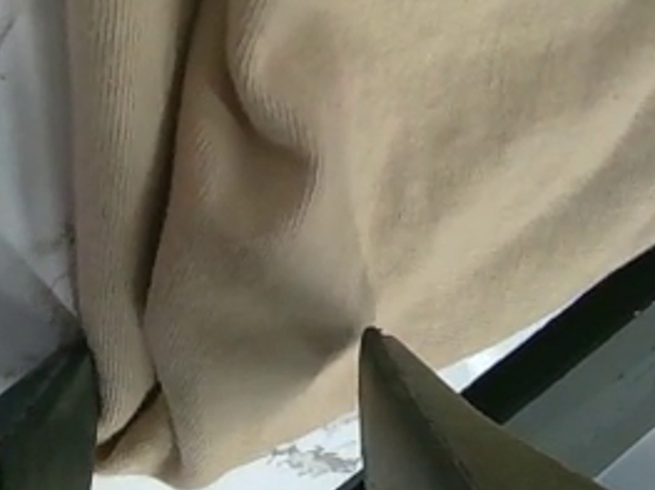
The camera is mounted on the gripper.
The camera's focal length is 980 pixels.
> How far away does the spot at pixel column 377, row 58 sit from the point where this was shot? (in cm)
Depth: 13.3 cm.
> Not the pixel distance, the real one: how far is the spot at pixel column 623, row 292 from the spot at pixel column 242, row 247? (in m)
0.203 m or so.
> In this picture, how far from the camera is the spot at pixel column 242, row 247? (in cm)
Looks like 12.6 cm.
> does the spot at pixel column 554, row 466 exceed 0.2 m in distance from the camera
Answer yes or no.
No.
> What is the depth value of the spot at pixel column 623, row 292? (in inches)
Its depth is about 11.9 in.
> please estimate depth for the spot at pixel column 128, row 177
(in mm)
About 119 mm from the camera.
